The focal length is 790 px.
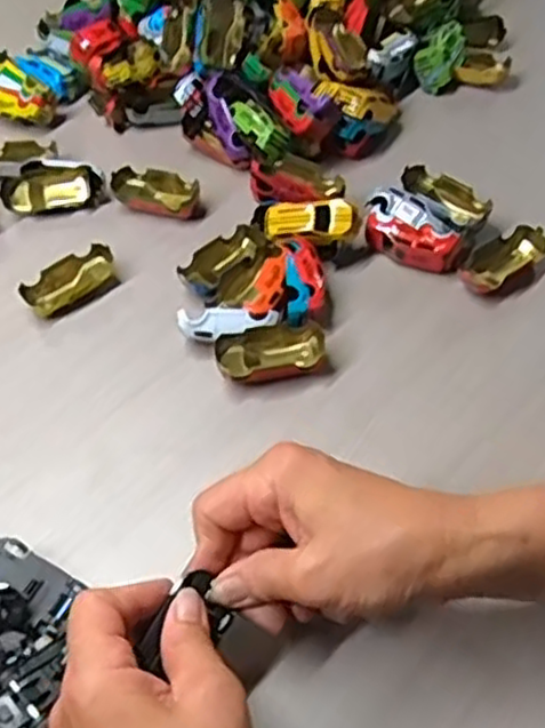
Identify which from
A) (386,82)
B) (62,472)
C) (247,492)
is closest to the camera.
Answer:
(247,492)

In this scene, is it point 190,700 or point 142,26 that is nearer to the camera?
point 190,700

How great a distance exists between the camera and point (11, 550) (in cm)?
40.5

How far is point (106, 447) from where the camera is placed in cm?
46.8

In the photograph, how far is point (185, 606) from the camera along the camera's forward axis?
1.119 feet

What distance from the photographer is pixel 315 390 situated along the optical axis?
473mm

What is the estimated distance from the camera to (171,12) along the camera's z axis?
63.8 cm

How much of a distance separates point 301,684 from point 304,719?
1.5 centimetres

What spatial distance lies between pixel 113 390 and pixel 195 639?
7.92 inches

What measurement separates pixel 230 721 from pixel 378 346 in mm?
257

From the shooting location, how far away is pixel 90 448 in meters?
0.469

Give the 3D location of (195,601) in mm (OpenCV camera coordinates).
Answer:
(-33, 103, 344)

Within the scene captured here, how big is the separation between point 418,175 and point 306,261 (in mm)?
111

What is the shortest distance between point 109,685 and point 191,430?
194mm

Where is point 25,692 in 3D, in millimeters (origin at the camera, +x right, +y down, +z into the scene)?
(-111, 147, 359)

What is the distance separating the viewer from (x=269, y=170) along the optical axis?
553 millimetres

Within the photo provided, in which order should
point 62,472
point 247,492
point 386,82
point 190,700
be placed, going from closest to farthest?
point 190,700
point 247,492
point 62,472
point 386,82

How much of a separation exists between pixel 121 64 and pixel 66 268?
0.181 metres

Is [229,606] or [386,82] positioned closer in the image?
[229,606]

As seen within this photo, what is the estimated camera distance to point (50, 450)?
467mm

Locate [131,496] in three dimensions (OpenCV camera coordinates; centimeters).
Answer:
(-7.9, 7.4, 44.7)

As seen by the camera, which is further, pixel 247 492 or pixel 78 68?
pixel 78 68

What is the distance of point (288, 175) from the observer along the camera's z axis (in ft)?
1.795
